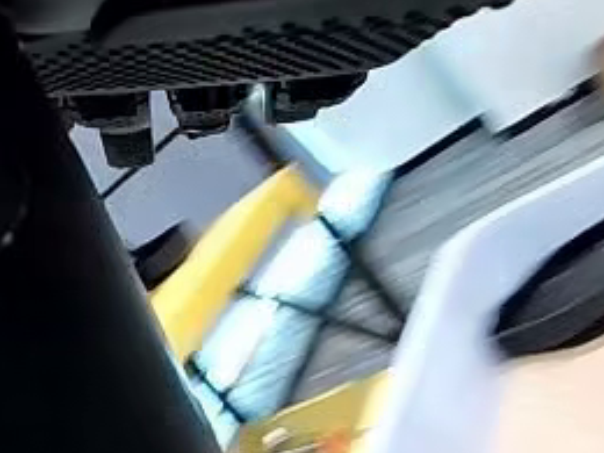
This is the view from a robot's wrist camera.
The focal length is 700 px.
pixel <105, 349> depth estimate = 67 mm
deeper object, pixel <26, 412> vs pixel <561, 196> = pixel <561, 196>
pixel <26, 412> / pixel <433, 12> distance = 54 mm
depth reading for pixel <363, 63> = 84 mm
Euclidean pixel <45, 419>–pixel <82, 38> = 37 mm
